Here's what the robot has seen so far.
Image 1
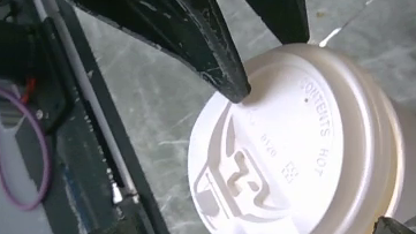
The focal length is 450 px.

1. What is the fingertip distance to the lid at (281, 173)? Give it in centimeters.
2.6
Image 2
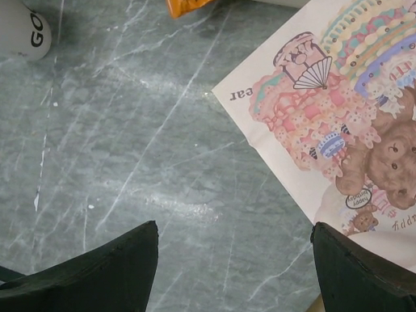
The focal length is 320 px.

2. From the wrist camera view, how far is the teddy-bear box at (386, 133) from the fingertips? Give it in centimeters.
14.7
